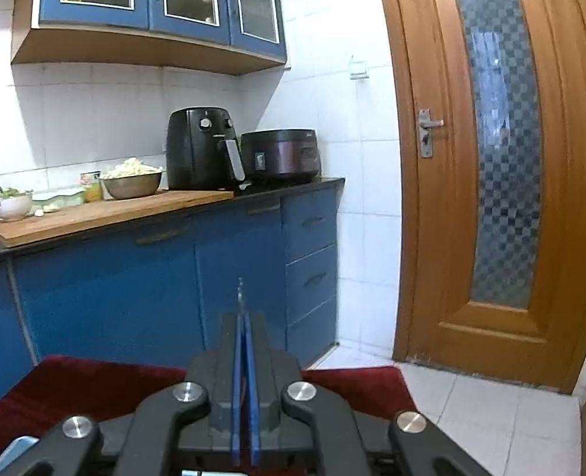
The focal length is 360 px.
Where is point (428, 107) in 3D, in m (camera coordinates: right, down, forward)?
(0.519, -0.476, 1.207)

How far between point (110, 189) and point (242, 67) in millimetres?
887

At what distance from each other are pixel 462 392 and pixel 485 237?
1.963 feet

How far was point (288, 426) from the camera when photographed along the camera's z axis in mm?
73

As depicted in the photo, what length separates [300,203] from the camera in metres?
1.287

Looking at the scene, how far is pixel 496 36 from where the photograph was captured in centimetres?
98.7

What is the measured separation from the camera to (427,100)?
47.36 inches

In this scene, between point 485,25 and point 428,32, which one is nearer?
point 485,25

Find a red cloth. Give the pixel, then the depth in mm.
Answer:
(99,380), 442 mm

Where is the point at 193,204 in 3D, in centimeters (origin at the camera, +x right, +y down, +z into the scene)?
(-24.1, -8.2, 84.1)

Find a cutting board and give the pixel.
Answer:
(99, 211)

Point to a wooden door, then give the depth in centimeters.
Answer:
(494, 141), 110.6 centimeters

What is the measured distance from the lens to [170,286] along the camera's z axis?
2.776 ft

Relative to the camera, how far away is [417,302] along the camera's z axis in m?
1.399

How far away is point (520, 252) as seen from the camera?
1134mm

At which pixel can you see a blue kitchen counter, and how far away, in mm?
[180,258], 868 mm

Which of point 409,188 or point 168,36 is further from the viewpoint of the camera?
point 409,188

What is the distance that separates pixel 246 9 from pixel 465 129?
970mm

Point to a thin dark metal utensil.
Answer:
(241,293)

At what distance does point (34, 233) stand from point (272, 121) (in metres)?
1.262

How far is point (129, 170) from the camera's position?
940mm
